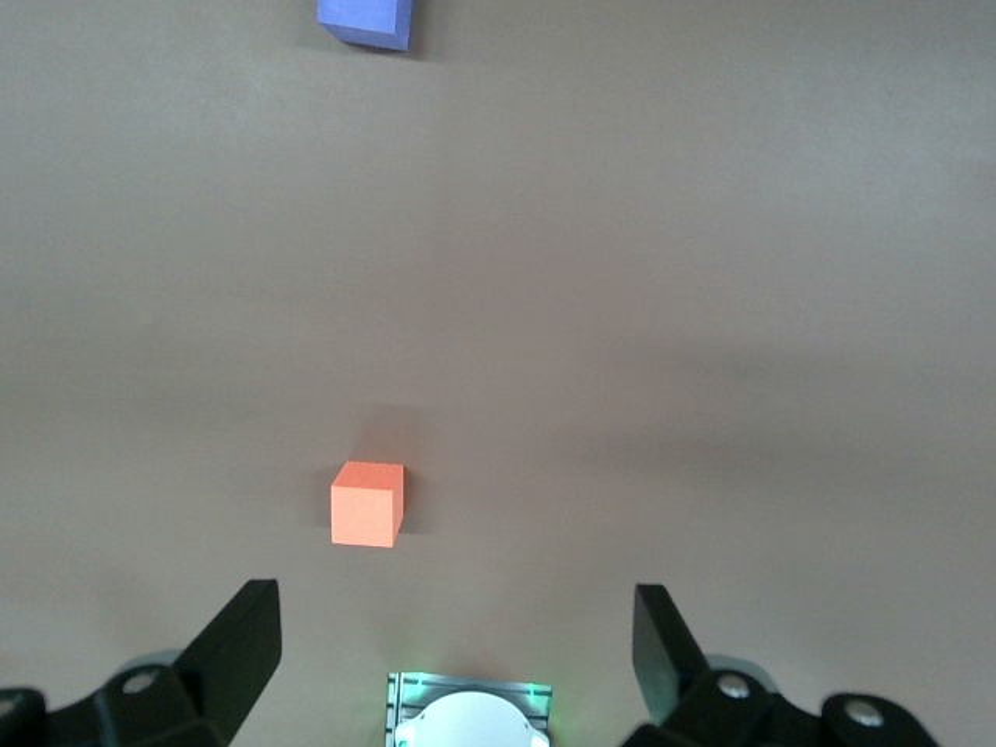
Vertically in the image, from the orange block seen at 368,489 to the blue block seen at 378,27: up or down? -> up
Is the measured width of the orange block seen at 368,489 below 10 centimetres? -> yes
